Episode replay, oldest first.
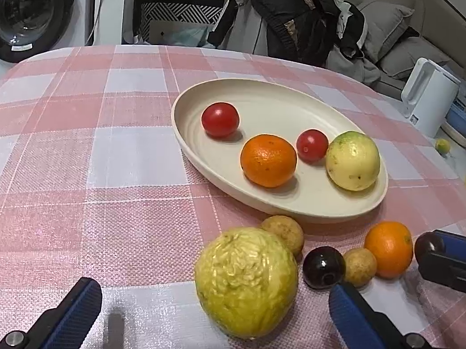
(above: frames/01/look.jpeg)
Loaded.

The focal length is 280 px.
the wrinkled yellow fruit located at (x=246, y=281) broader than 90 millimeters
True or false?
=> False
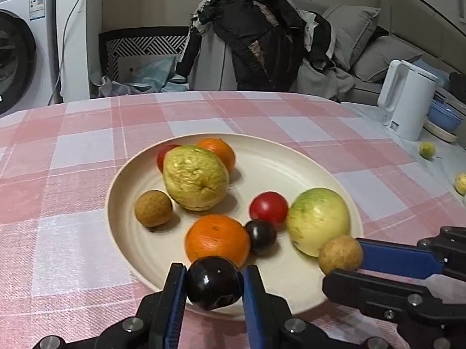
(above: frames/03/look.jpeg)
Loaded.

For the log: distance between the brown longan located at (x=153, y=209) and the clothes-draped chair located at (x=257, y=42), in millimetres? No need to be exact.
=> 809
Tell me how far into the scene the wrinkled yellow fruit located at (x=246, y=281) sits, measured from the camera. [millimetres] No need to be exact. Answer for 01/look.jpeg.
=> 102
